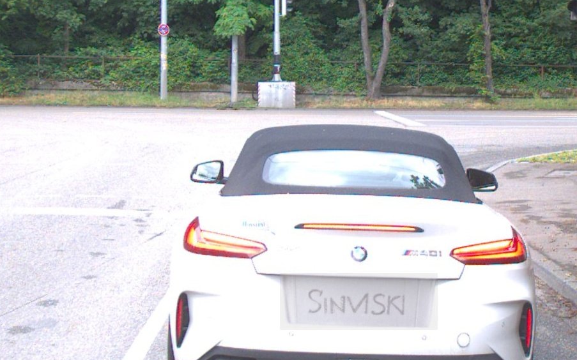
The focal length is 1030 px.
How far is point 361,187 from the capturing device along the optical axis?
5.24 meters

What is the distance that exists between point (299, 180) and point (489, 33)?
35.5 metres

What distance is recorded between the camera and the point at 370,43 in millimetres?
40838

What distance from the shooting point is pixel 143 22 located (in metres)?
42.3

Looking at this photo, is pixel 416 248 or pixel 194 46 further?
pixel 194 46

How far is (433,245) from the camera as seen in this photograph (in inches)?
184

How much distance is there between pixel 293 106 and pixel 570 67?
11531 millimetres

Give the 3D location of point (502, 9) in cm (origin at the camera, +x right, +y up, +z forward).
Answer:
(865, 655, 4109)

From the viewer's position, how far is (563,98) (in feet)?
132

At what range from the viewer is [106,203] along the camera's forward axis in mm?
12759

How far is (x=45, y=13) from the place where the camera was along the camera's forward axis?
4003 centimetres

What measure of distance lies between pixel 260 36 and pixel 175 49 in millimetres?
3754

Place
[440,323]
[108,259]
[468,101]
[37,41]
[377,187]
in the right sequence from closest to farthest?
[440,323] → [377,187] → [108,259] → [468,101] → [37,41]

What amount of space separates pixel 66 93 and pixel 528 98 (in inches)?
707

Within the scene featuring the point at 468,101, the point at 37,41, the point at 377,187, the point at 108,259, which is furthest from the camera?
the point at 37,41

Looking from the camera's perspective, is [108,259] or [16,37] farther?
[16,37]

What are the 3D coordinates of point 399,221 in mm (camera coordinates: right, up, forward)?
(500, -176, 4654)

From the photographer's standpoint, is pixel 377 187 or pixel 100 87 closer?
pixel 377 187

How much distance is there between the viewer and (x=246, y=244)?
15.8ft

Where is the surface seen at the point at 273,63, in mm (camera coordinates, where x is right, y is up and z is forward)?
(-575, 4406, 40857)

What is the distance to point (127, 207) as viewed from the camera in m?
12.5

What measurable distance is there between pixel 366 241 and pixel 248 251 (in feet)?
1.78

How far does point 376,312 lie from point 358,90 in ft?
119
